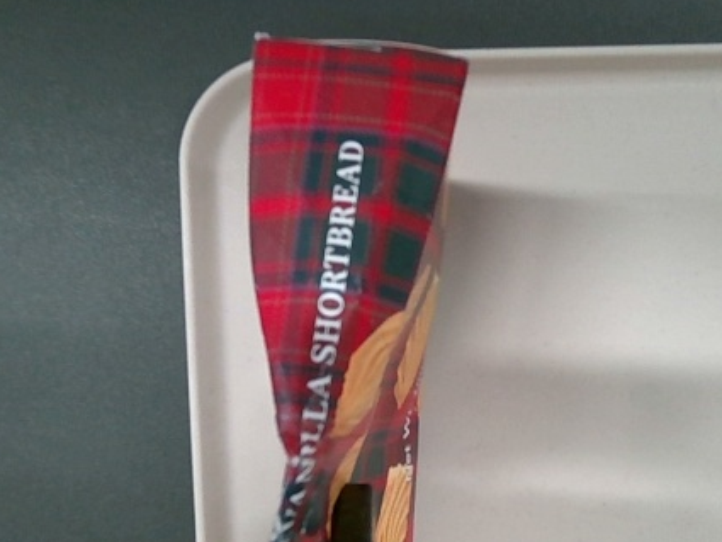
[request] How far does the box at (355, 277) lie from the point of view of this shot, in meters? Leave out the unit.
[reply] 0.116
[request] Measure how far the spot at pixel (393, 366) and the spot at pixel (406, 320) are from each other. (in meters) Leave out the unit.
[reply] 0.011
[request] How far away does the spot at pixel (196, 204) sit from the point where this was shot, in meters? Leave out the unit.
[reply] 0.217
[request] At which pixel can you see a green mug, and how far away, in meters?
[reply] Green mug not found
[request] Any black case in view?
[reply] Nope
